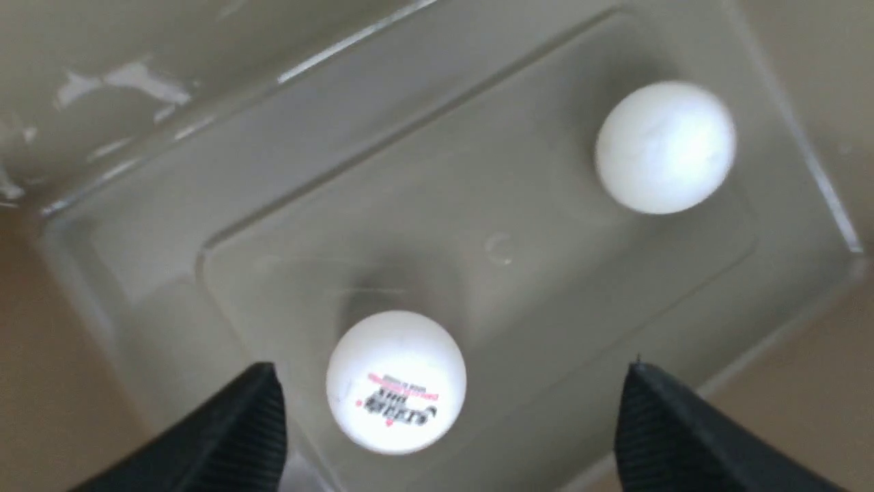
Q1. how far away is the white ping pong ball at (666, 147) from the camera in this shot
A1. Approx. 18.1 cm.

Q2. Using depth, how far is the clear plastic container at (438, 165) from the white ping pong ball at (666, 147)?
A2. Approx. 6.9 cm.

